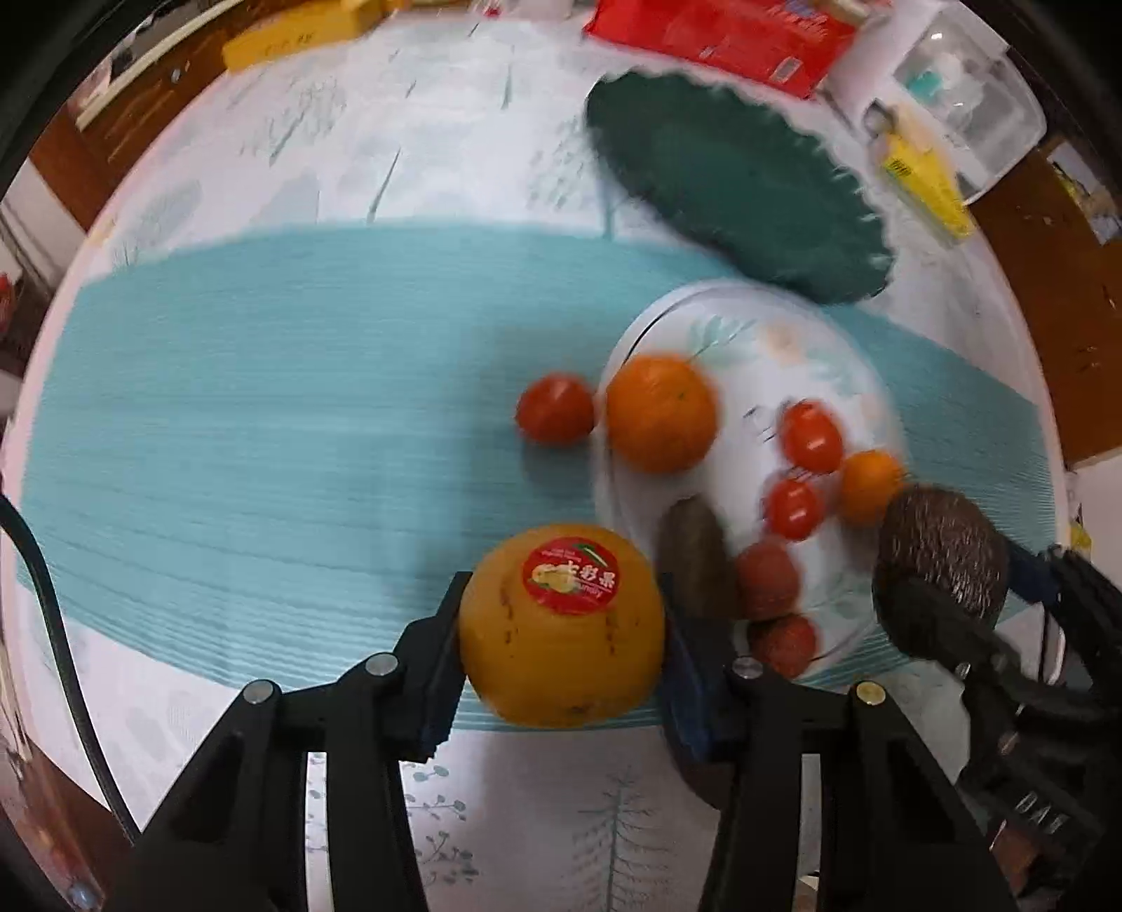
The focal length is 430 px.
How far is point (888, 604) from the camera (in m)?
0.111
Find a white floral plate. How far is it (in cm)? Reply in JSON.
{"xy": [769, 349], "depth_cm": 20.0}
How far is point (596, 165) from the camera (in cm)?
21.2
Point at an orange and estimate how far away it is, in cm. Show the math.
Pixel: (660, 410)
Opposite edges: (661, 354), (661, 473)
Apparent size = 473 - 354 = 119 px
Real size ≈ 4.3 cm
Depth = focal length * real size / apparent size = 430 * 4.3 / 119 = 15.5 cm
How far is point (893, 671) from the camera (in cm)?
17.5
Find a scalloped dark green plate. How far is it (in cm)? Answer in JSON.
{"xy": [745, 185], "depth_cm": 22.3}
